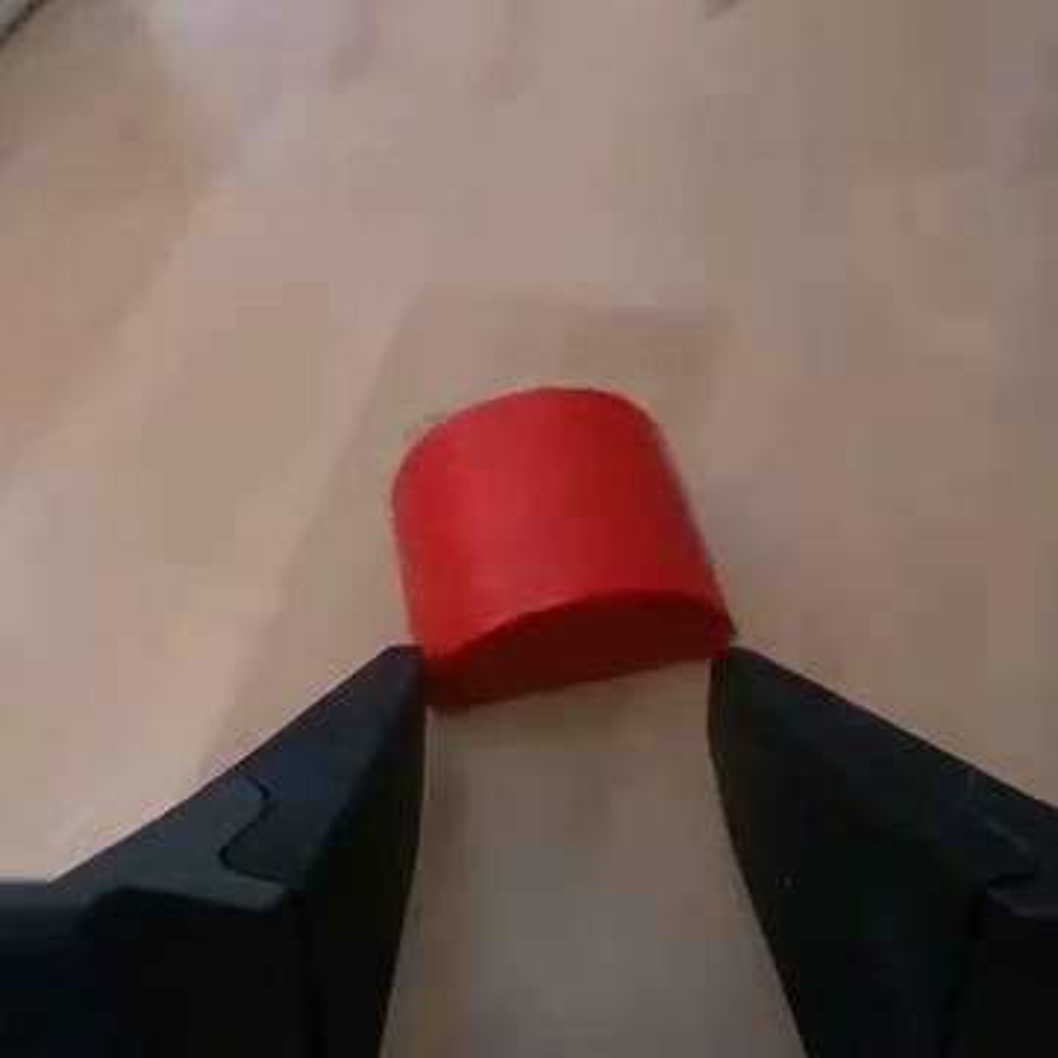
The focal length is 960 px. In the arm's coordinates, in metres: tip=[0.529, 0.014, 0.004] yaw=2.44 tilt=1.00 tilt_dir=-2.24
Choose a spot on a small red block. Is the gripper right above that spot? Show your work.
Small red block: pixel (553, 542)
Spot straight below the gripper: (565, 713)
Error right in the picture ≈ -0.001 m
Error up in the picture ≈ 0.014 m
Picture right, in the arm's axes = (cos(yaw), sin(yaw)) = (cos(2.44), sin(2.44)) = (-0.764, 0.645)
Picture up, in the arm's axes = (-sin(yaw), cos(yaw)) = (-0.645, -0.764)
Move = error right × picture right + error up × picture up = -0.001 × (-0.764, 0.645) + 0.014 × (-0.645, -0.764) = (-0.008, -0.011) m
Target = tip + move = (0.529, 0.014) + (-0.008, -0.011) = (0.521, 0.003) m
Distance to move = √((-0.008)² + (-0.011)²) = 0.014 m
Lined up (within 0.02 m)? 0.014 < 0.02, so yes
